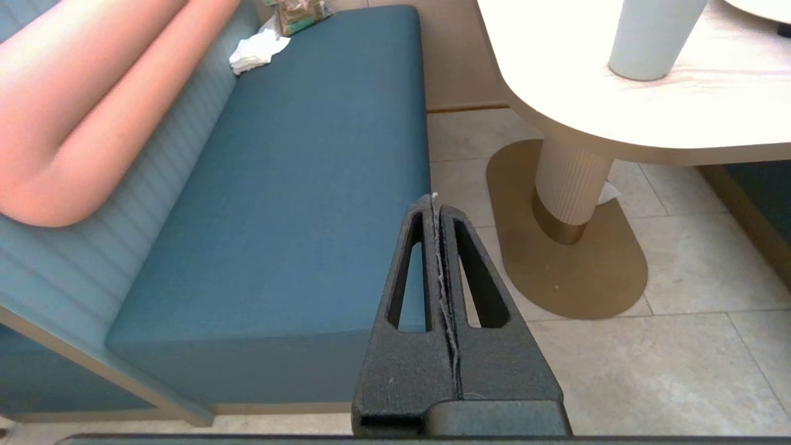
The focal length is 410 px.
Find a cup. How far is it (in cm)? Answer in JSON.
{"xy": [657, 22], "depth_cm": 36.2}
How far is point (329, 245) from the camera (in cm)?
64.1
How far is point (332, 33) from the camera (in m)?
1.206
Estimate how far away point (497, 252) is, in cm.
121.5
